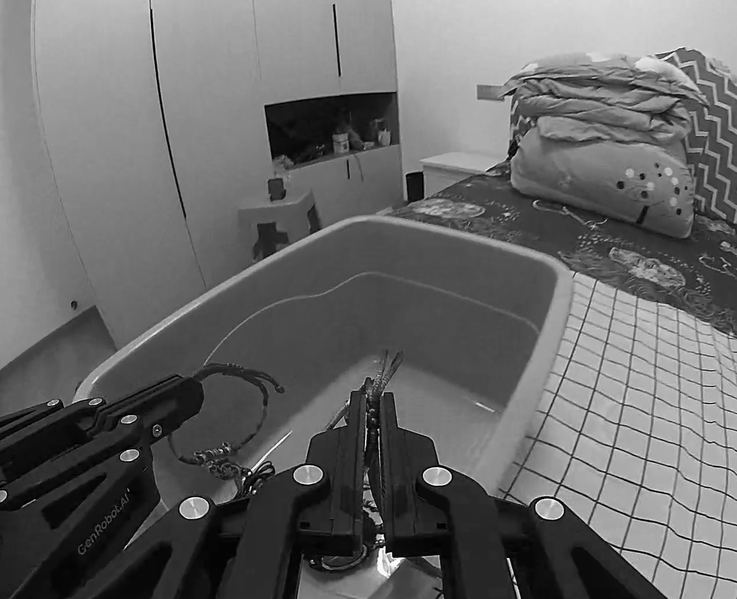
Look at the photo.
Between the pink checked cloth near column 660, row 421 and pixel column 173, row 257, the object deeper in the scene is pixel column 173, row 257.
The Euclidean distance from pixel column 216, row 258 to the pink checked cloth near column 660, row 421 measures 68.8 inches.
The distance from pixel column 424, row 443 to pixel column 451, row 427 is 11.9 inches.
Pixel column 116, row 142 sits 42.5 inches from the camera.
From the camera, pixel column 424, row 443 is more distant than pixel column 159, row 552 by 1.8 inches.
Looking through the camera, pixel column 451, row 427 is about 14.6 inches away.
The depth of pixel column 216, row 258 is 64.1 inches.
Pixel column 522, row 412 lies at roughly 6.4 inches from the camera.
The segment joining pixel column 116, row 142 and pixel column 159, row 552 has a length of 61.9 inches.
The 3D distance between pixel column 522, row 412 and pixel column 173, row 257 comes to 64.4 inches.
